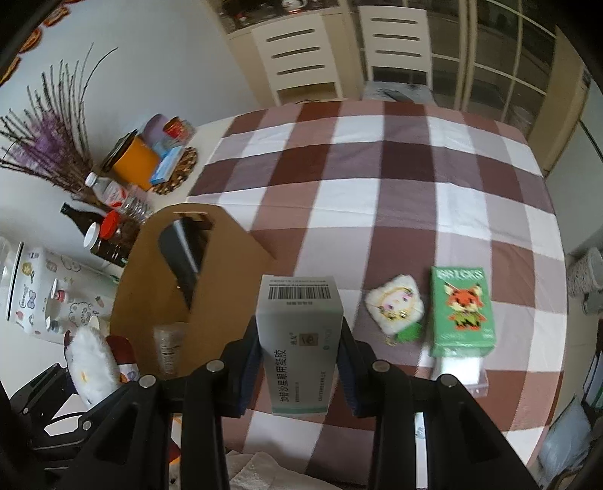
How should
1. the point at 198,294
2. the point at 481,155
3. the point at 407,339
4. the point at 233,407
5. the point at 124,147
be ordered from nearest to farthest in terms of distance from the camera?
1. the point at 233,407
2. the point at 198,294
3. the point at 407,339
4. the point at 481,155
5. the point at 124,147

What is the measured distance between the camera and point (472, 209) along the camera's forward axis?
261 millimetres

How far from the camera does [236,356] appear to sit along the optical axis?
8.4 cm

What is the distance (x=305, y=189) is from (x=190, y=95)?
0.610m

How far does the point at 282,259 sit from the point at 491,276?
0.957 feet

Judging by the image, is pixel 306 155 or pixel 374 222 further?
pixel 306 155

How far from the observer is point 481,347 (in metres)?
0.156

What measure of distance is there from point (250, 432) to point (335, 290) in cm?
27.3

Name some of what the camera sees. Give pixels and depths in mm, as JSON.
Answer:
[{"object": "green brick box", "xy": [461, 313], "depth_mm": 180}, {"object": "small white charm", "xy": [395, 309], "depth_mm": 231}, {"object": "pale medicine box", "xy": [301, 339], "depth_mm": 98}, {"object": "checked tablecloth", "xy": [377, 211], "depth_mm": 305}]

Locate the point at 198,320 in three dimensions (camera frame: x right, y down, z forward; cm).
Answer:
(-8.7, 5.2, 18.4)

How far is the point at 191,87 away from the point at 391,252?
0.797 m

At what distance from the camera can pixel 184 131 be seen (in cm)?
49.5

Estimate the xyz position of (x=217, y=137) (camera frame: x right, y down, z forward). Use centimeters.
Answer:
(-19.9, -30.3, 49.3)

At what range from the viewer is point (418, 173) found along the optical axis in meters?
0.305

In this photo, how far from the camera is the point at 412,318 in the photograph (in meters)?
0.227

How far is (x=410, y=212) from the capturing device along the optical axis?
0.290 m

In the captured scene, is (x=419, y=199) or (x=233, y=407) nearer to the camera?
(x=233, y=407)

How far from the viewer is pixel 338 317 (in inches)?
3.71
